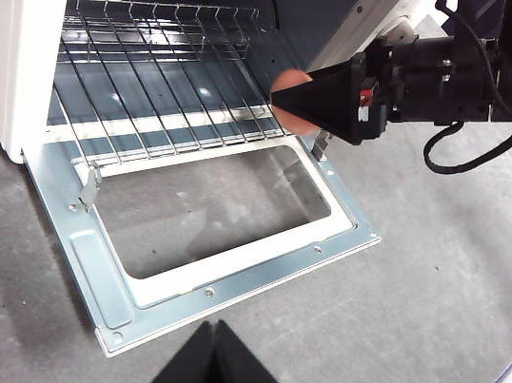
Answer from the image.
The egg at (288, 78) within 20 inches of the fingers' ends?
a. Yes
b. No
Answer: a
